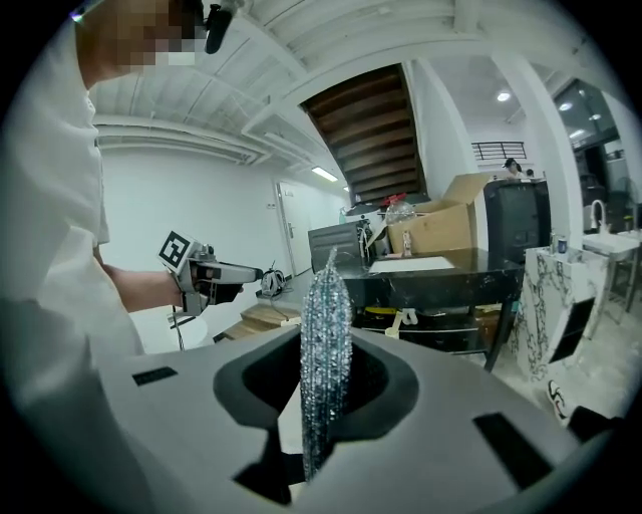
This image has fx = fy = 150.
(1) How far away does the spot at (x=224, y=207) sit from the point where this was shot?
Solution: 1.93 metres
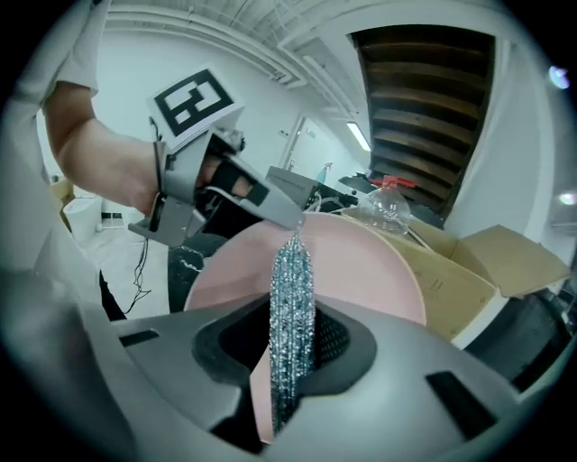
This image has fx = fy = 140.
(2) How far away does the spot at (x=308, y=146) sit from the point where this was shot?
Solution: 2.55 metres
